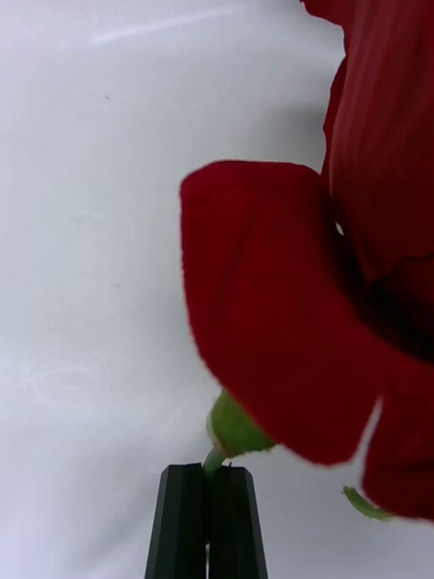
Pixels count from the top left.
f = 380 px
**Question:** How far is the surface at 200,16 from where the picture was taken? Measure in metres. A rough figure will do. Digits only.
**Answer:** 0.10

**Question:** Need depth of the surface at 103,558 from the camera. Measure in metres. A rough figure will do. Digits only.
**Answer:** 0.16

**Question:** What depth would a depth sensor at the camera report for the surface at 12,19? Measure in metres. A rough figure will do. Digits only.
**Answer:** 0.10

